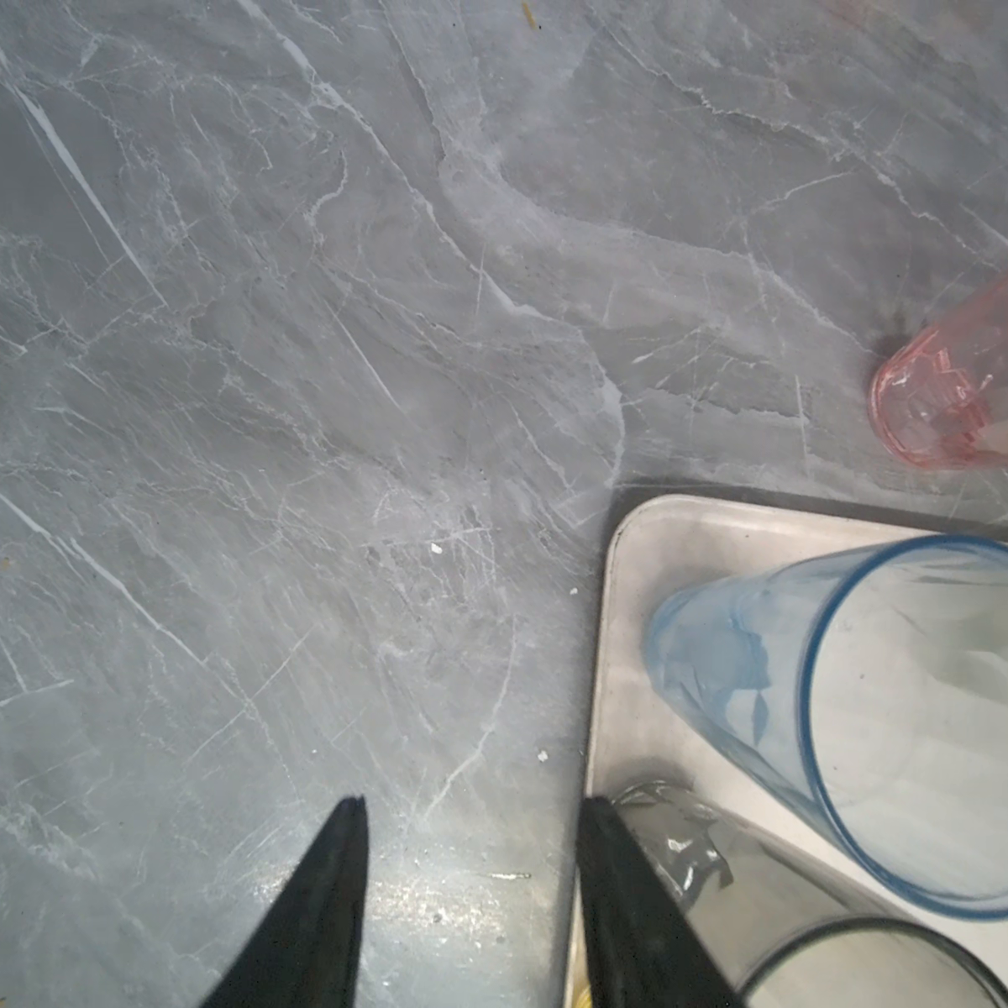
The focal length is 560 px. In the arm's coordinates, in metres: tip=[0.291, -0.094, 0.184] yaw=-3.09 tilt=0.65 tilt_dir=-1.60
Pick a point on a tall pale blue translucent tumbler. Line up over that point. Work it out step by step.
Tall pale blue translucent tumbler: pixel (775, 666)
Going straight down, the gripper lands at: (448, 695)
Gap right in the image ~ 0.081 m
Gap up in the image ~ 0.022 m
Image right, in the arm's axes = (cos(yaw), sin(yaw)) = (cos(-3.09), sin(-3.09)) = (-0.999, -0.052)
Image up, in the arm's axes = (-sin(yaw), cos(yaw)) = (0.052, -0.999)
Move = gap right * image right + gap up * image up = 0.081 * (-0.999, -0.052) + 0.022 * (0.052, -0.999) = (-0.080, -0.026) m
New position = tip + move = (0.291, -0.094) + (-0.080, -0.026) = (0.211, -0.120) m
Distance to move = sqrt((-0.080)**2 + (-0.026)**2) = 0.084 m
Lined up before moving (within 0.02 m)? 0.084 >= 0.02, so no
